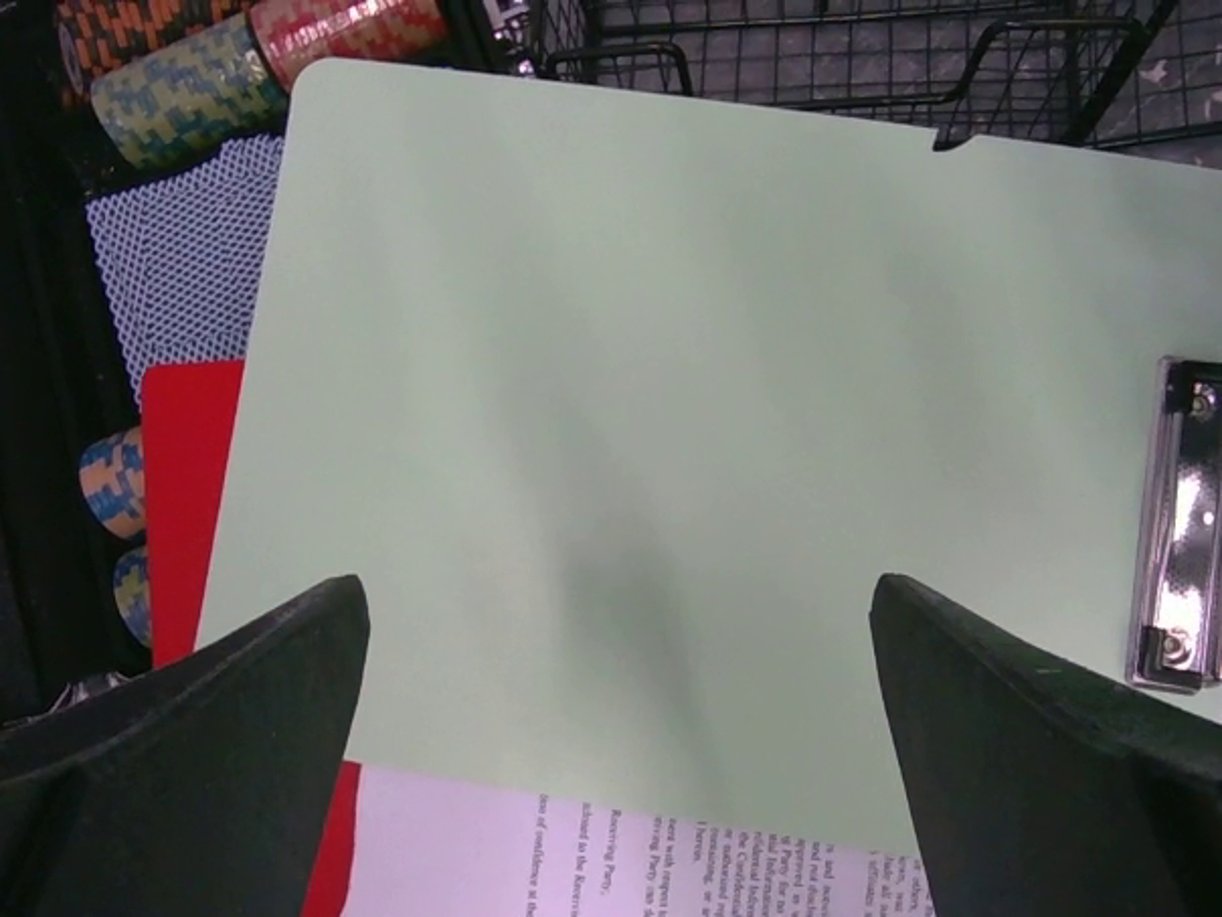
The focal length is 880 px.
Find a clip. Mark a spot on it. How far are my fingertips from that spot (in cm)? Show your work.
Where the fingertips would meet: pixel (617, 598), depth ~ 14.9 cm
Clip: pixel (1202, 531), depth ~ 25.7 cm
Ahead = object depth - fingertip depth = 25.7 - 14.9 = 10.8 cm
Right of the fingertips ~ 17.2 cm
Down from the fingertips ~ -0.6 cm
Distance = sqrt(ahead**2 + right**2 + down**2) = sqrt(10.8**2 + 17.2**2 + (-0.6)**2) = 20.3 cm
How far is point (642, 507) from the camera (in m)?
0.27
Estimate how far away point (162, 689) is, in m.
0.10
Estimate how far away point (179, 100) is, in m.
0.33
